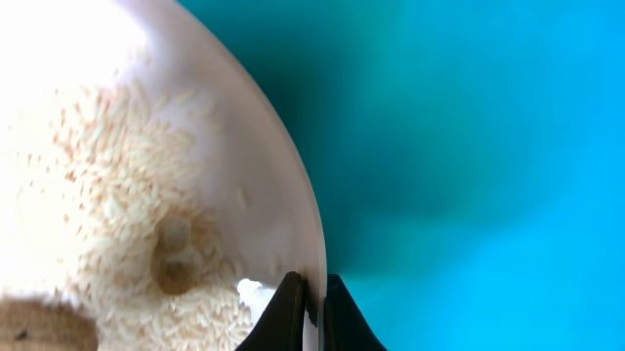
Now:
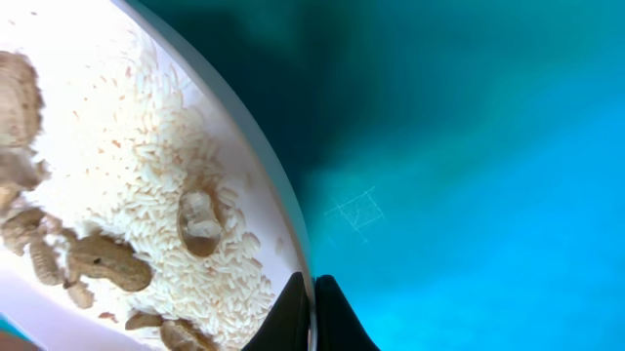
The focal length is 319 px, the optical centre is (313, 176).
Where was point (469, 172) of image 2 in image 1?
[395, 305]
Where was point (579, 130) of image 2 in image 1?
[494, 257]
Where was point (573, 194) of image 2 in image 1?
[501, 319]
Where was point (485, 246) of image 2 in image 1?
out of view
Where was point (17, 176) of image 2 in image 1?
out of view
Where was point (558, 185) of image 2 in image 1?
[485, 312]
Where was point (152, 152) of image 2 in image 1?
moved
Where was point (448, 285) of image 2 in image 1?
out of view
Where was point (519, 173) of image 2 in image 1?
[445, 302]
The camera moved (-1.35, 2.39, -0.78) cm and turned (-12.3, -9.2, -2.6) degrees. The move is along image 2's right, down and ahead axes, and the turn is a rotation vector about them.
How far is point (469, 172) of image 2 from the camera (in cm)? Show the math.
Same point in image 1: (395, 305)
Lens distortion: small
Corrected for the turn = (395, 305) rotated by (12.3, 9.2, 2.6) degrees = (441, 240)
Shift in y = 240 − 172 = 68 px
Pixels from centre = 240 − 176 = 64 px
Depth = (focal length × move down − pixels from centre × move ahead) ÷ shift = (319 × 2.39 − 64 × (-0.78)) ÷ 68 = (762.41 − (-49.92)) ÷ 68 = 812.33 ÷ 68 = 11.9 cm
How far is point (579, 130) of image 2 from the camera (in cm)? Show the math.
Same point in image 1: (494, 257)
Lens distortion: small
Corrected for the turn = (494, 257) rotated by (12.3, 9.2, 2.6) degrees = (558, 202)
Shift in y = 202 − 130 = 72 px
Pixels from centre = 202 − 176 = 26 px
Depth = (focal length × move down − pixels from centre × move ahead) ÷ shift = (319 × 2.39 − 26 × (-0.78)) ÷ 72 = (762.41 − (-20.28)) ÷ 72 = 782.69 ÷ 72 = 10.9 cm
